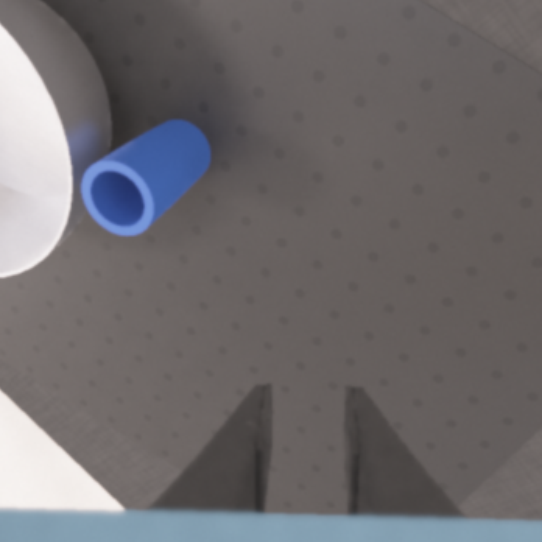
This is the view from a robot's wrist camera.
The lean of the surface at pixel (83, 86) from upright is 13 degrees.
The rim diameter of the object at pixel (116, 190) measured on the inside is 2.7 centimeters.
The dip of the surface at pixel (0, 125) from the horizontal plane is 0 degrees.
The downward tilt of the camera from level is 54 degrees.
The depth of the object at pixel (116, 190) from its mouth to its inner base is 6.2 centimeters.
